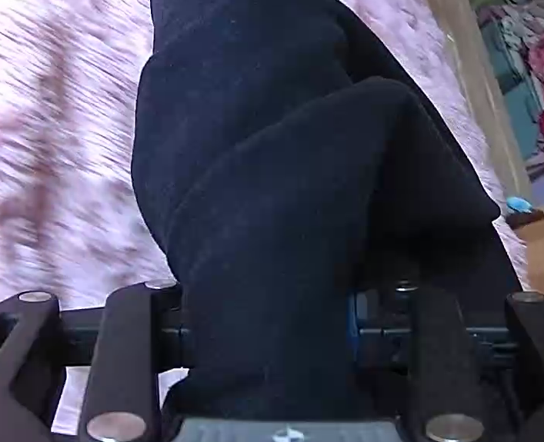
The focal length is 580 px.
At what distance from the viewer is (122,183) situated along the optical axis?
0.283m

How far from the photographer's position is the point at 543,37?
2243 mm

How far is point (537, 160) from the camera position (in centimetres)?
206.5

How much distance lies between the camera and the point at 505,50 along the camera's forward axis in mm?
2298

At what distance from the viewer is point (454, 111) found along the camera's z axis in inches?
25.83

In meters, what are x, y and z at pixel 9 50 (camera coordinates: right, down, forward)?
(-0.126, -0.077, 0.247)

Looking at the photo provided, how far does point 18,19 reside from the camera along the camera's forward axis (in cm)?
25.4

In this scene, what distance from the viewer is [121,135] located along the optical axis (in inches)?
11.48

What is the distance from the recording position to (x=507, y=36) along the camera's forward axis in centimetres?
231.1

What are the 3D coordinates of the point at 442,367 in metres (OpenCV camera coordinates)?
(0.023, 0.021, 0.077)

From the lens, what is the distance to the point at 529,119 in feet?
7.070
